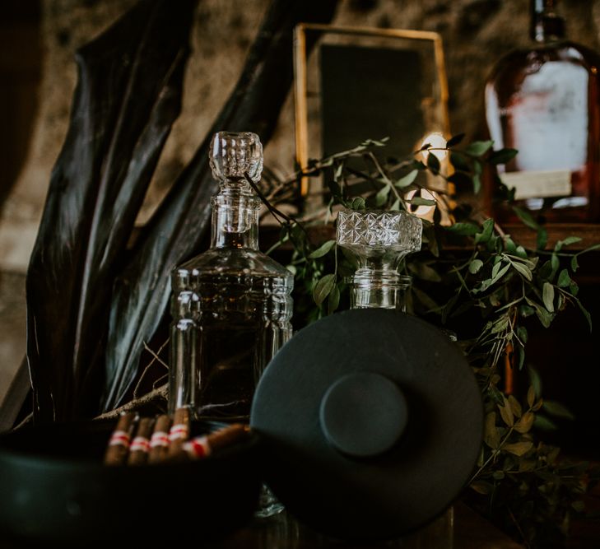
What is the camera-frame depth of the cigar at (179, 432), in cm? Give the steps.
Edges: (181, 407), (177, 454)
Physical size across the view ~ 3.8 cm
Size in pixels = sqrt((181 - 177)**2 + (454 - 407)**2) = 47 px
Focal length ~ 660 px
Distance = focal length * physical size / size in pixels = 660 * 3.8 / 47 = 53.4 cm
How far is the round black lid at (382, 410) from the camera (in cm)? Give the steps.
Edges: (250, 423), (484, 423)
Physical size across the view ~ 19.9 cm
Size in pixels = 484 - 250 = 234 px
Distance = focal length * physical size / size in pixels = 660 * 19.9 / 234 = 56.1 cm
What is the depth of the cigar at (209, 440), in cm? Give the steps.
Edges: (169, 458), (250, 430)
Physical size across the view ~ 6.6 cm
Size in pixels = sqrt((250 - 169)**2 + (458 - 430)**2) = 86 px
Distance = focal length * physical size / size in pixels = 660 * 6.6 / 86 = 50.7 cm
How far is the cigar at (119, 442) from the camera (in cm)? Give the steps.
Edges: (128, 412), (113, 465)
Physical size across the view ~ 4.4 cm
Size in pixels = sqrt((128 - 113)**2 + (465 - 412)**2) = 55 px
Distance = focal length * physical size / size in pixels = 660 * 4.4 / 55 = 52.8 cm
